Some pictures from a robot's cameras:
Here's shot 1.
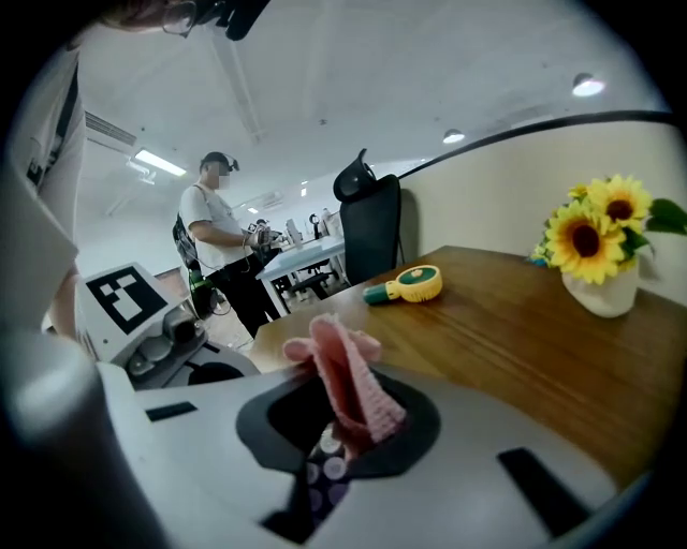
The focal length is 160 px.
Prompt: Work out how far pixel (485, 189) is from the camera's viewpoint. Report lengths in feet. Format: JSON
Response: {"estimate_ft": 1.0}

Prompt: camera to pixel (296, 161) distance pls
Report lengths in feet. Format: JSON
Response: {"estimate_ft": 10.4}

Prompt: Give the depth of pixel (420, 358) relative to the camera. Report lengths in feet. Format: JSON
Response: {"estimate_ft": 0.6}

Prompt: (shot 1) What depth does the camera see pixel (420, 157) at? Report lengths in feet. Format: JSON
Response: {"estimate_ft": 11.6}

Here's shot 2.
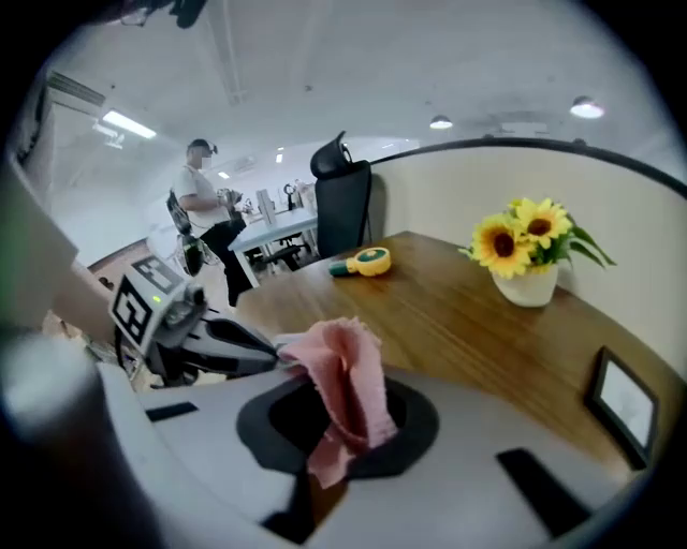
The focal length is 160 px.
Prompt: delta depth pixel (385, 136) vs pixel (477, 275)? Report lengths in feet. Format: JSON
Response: {"estimate_ft": 9.9}

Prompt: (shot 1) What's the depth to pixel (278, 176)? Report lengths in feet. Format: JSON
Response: {"estimate_ft": 10.8}

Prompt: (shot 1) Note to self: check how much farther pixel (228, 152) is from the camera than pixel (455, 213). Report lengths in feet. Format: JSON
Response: {"estimate_ft": 7.4}

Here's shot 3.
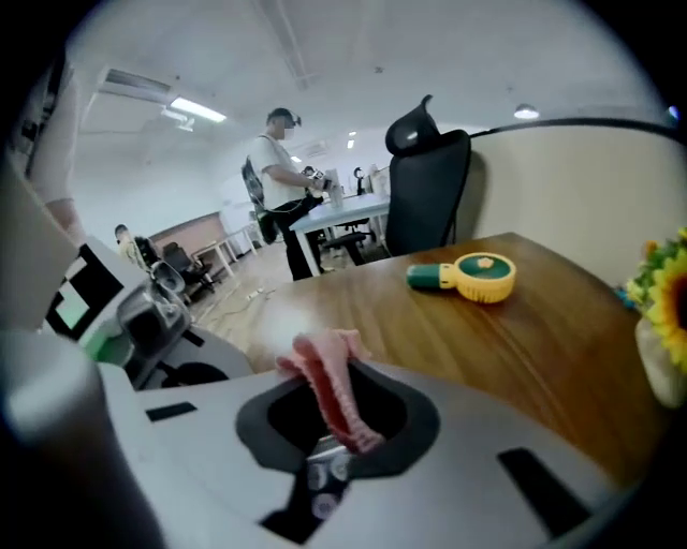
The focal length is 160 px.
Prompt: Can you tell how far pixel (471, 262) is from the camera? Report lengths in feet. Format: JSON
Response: {"estimate_ft": 0.6}

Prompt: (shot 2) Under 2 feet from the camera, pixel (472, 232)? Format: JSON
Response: {"estimate": true}

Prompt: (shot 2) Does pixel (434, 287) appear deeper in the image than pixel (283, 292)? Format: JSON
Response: {"estimate": false}

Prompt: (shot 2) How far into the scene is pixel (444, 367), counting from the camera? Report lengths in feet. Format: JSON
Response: {"estimate_ft": 0.5}

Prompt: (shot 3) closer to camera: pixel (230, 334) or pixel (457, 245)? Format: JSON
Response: {"estimate": "pixel (457, 245)"}

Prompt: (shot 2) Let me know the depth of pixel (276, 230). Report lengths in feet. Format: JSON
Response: {"estimate_ft": 3.6}

